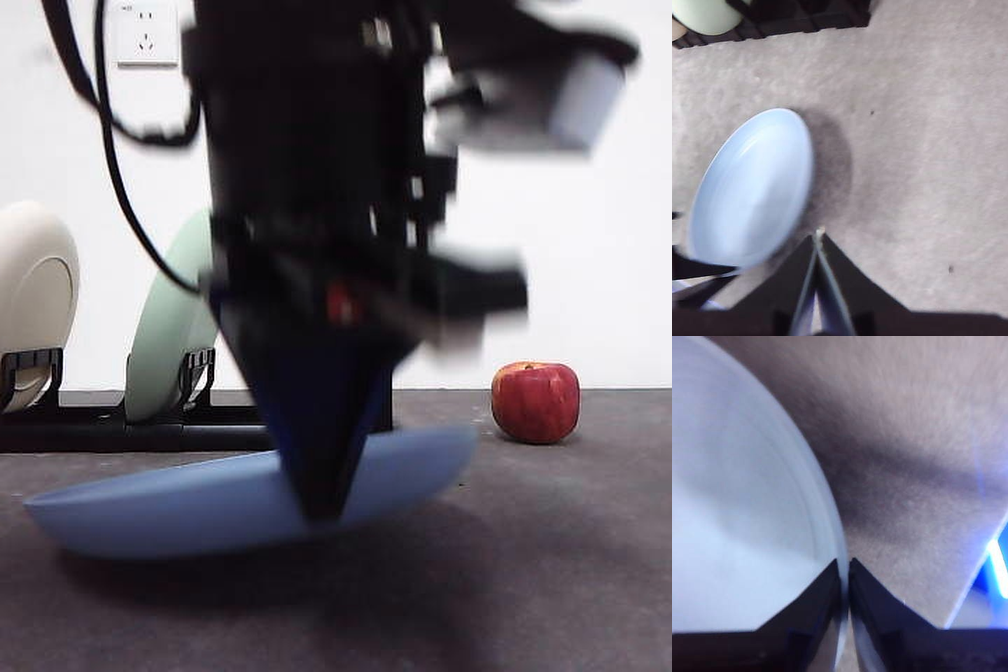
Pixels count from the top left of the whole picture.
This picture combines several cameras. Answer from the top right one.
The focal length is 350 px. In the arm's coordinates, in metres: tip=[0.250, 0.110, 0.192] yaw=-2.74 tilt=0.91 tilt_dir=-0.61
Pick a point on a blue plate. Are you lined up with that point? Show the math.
Blue plate: at (755, 184)
Where the gripper would land if it went straight down: (947, 278)
Offset right in the picture ~ -0.220 m
Offset up in the picture ~ 0.119 m
Picture right, in the arm's axes = (cos(yaw), sin(yaw)) = (cos(-2.74), sin(-2.74)) = (-0.920, -0.391)
Picture up, in the arm's axes = (-sin(yaw), cos(yaw)) = (0.391, -0.920)
Move = offset right * picture right + offset up * picture up = -0.220 * (-0.920, -0.391) + 0.119 * (0.391, -0.920) = (0.249, -0.023) m
Target = tip + move = (0.250, 0.110) + (0.249, -0.023) = (0.499, 0.087) m
Distance to move = sqrt(0.249**2 + (-0.023)**2) = 0.250 m
Lined up (within 0.02 m)? 0.250 >= 0.02, so no
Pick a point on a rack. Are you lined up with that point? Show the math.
Rack: at (796, 11)
Where the gripper would land if it went straight down: (947, 278)
Offset right in the picture ~ -0.126 m
Offset up in the picture ~ 0.307 m
Picture right, in the arm's axes = (cos(yaw), sin(yaw)) = (cos(-2.74), sin(-2.74)) = (-0.920, -0.391)
Picture up, in the arm's axes = (-sin(yaw), cos(yaw)) = (0.391, -0.920)
Move = offset right * picture right + offset up * picture up = -0.126 * (-0.920, -0.391) + 0.307 * (0.391, -0.920) = (0.236, -0.233) m
Target = tip + move = (0.250, 0.110) + (0.236, -0.233) = (0.486, -0.123) m
Distance to move = sqrt(0.236**2 + (-0.233)**2) = 0.332 m
Lined up (within 0.02 m)? 0.332 >= 0.02, so no
